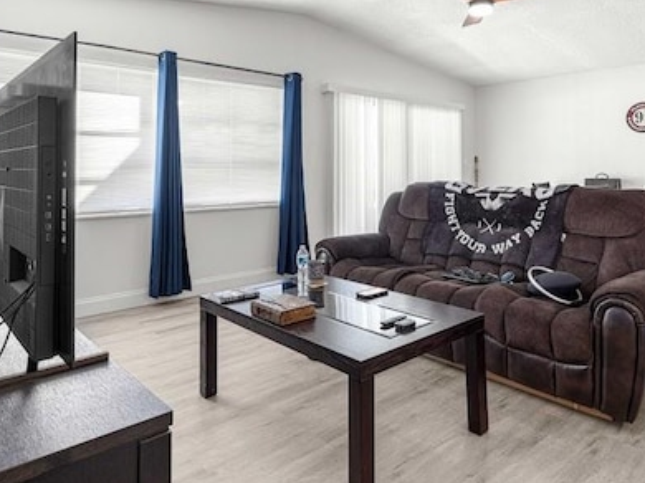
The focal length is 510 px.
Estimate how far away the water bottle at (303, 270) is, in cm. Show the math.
Opposite edges: (303, 243), (302, 297)
Real size across the view ≈ 28.0 cm
Apparent size = sqrt((303 - 302)^2 + (297 - 243)^2) = 54 px
Depth = focal length * real size / apparent size = 510 * 28.0 / 54 = 264.4 cm
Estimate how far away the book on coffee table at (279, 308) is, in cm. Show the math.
Opposite edges: (251, 314), (314, 306)
Real size across the view ≈ 27.0 cm
Apparent size = sqrt((314 - 251)^2 + (314 - 306)^2) = 64 px
Depth = focal length * real size / apparent size = 510 * 27.0 / 64 = 215.2 cm
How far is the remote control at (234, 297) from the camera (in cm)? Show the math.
Opposite edges: (215, 299), (259, 292)
Real size across the view ≈ 21.7 cm
Apparent size = sqrt((259 - 215)^2 + (299 - 292)^2) = 45 px
Depth = focal length * real size / apparent size = 510 * 21.7 / 45 = 245.9 cm
